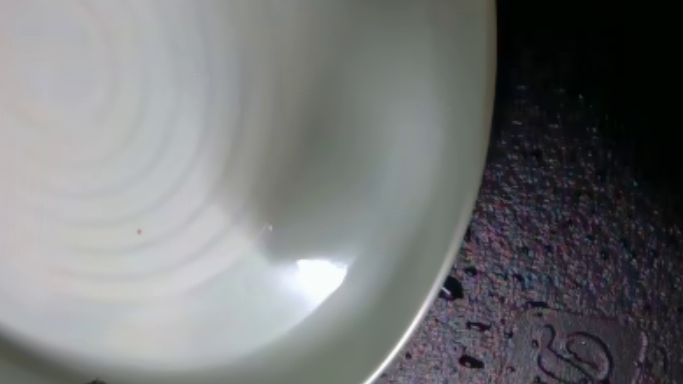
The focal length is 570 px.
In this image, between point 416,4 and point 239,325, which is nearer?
point 416,4

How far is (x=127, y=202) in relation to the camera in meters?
0.14

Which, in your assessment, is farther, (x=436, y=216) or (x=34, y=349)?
(x=34, y=349)

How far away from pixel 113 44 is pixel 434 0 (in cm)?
6.9

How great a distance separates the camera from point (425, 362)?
0.13 m

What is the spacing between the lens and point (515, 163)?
10.8 cm

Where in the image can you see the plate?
[153,177]

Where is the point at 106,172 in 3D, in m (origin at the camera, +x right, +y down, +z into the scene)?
(-0.053, -0.004, 0.135)

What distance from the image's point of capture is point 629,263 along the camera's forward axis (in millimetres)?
106

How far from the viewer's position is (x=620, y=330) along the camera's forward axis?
0.11 m

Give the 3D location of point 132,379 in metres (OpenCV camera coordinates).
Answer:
(-0.054, 0.049, 0.150)

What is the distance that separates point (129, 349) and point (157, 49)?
0.250 ft

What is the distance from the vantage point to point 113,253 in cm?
14.2

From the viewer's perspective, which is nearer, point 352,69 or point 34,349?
point 352,69

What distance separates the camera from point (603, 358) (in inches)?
4.44

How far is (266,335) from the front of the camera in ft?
0.44

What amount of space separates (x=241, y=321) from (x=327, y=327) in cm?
2.3

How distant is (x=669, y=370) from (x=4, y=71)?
0.519 ft
